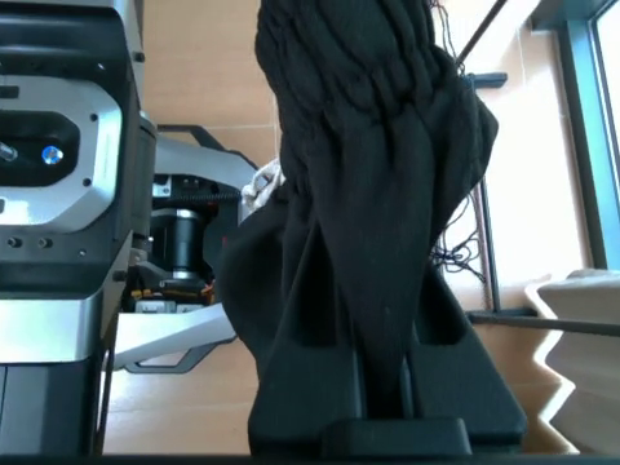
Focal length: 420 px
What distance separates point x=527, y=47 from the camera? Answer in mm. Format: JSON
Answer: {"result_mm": 1271}
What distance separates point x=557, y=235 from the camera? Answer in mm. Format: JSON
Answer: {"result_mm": 1202}
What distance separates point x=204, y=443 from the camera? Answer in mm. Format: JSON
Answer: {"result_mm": 1162}
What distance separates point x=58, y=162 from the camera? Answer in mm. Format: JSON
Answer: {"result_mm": 385}
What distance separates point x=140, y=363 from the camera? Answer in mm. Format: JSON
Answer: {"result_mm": 983}
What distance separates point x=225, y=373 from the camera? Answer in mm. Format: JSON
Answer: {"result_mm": 1180}
